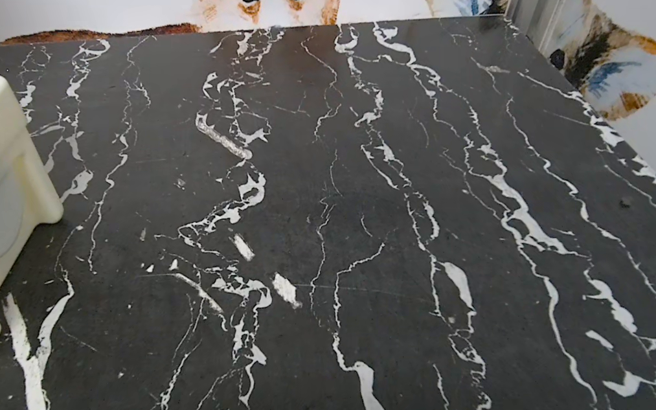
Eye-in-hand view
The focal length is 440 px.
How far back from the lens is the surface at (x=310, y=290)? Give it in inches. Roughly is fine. ~8in
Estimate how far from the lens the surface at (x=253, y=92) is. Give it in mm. ~336mm
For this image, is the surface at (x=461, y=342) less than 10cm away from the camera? Nope
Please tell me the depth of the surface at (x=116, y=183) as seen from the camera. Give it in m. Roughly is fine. ~0.26m
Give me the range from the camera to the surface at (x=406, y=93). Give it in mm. ~344mm
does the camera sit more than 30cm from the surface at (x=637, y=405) Nope
